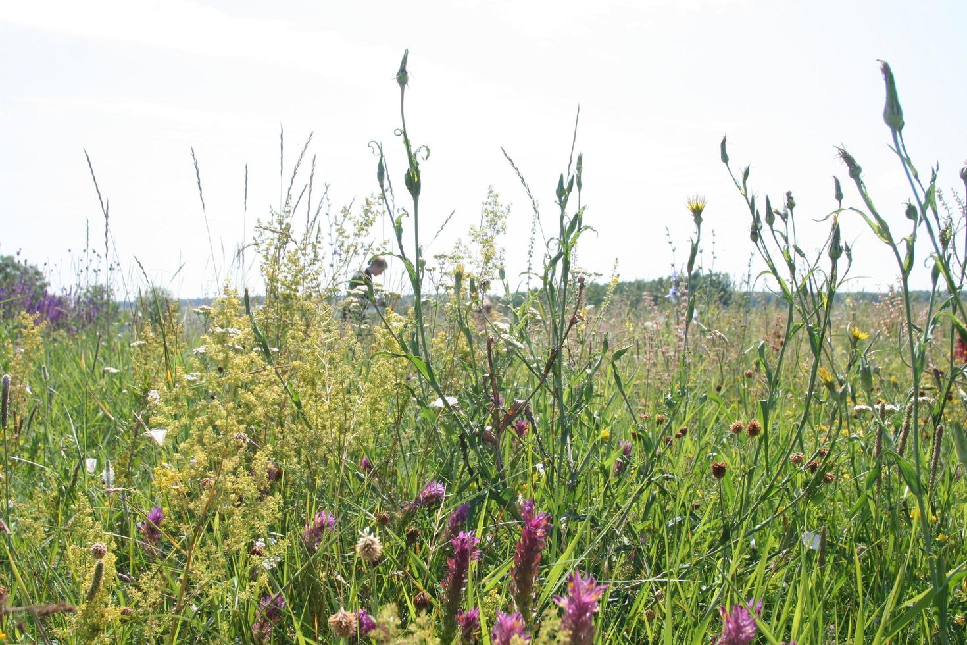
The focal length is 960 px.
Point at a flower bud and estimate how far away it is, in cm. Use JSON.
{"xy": [892, 101], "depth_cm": 61.7}
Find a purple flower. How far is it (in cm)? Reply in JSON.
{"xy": [528, 557], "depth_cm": 51.6}
